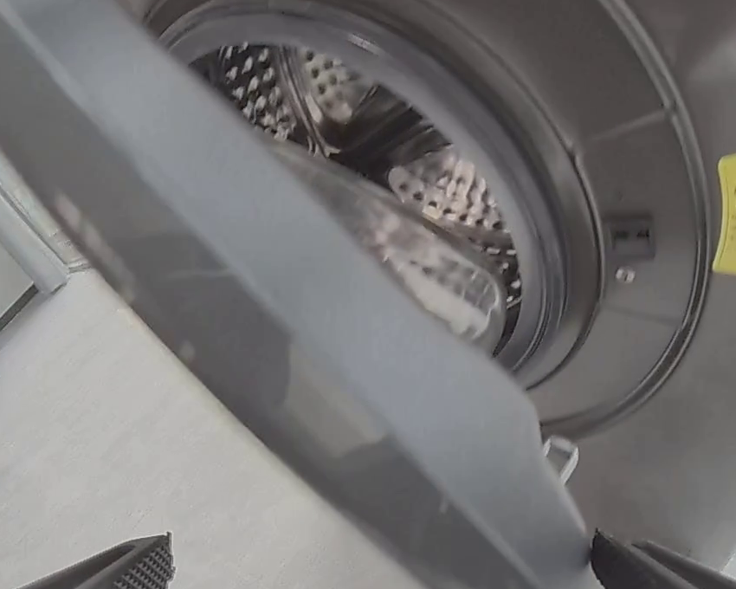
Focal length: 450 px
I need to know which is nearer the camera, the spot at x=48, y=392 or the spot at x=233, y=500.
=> The spot at x=233, y=500.
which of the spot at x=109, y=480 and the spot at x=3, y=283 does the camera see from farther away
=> The spot at x=3, y=283.
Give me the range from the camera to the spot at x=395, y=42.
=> Approximately 169 millimetres.
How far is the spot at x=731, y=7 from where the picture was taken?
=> Approximately 97 millimetres.
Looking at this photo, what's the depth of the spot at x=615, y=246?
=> Approximately 186 millimetres.
